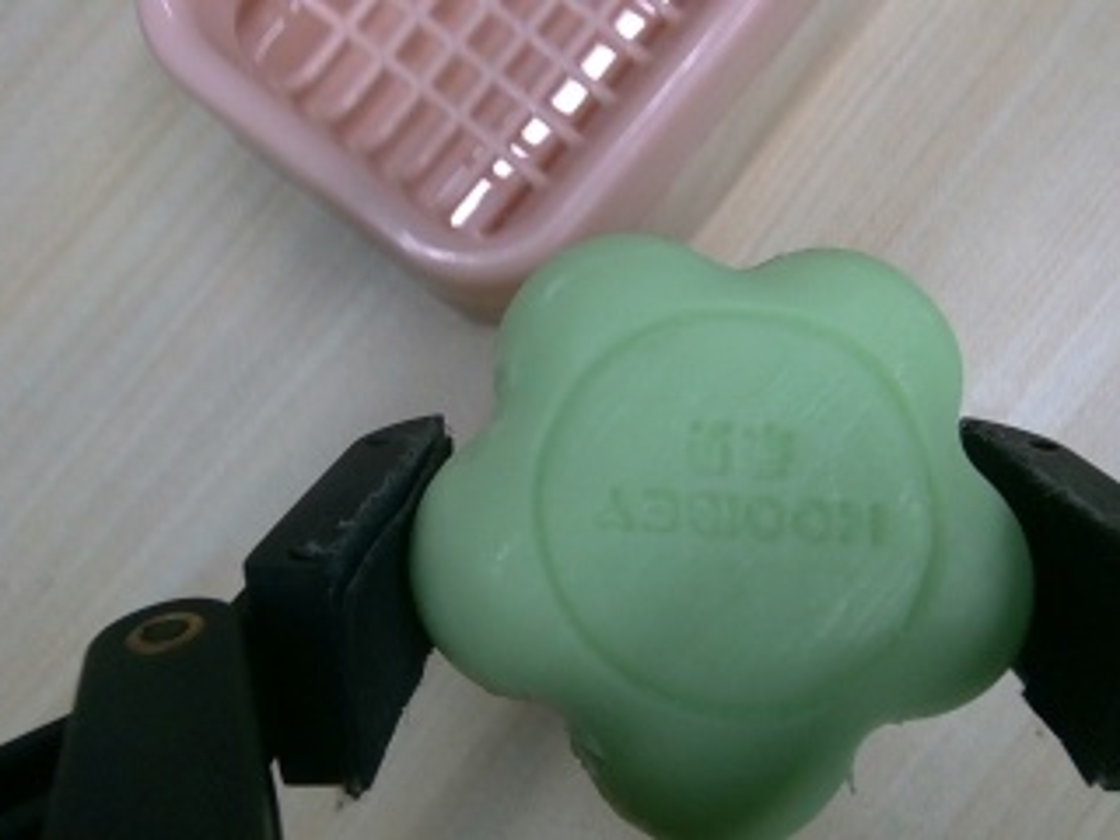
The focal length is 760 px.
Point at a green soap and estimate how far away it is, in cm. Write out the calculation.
Pixel: (722, 568)
Opposite edges: (507, 317), (946, 708)
Apparent size = √((946 - 507)² + (708 - 317)²) = 588 px
Physical size ≈ 5.7 cm
Depth = focal length × physical size / apparent size = 760 × 5.7 / 588 = 7.4 cm
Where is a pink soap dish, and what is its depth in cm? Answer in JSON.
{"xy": [456, 155], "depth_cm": 14.1}
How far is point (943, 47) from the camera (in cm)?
15.6
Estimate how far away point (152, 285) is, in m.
0.151
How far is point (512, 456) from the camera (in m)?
0.069
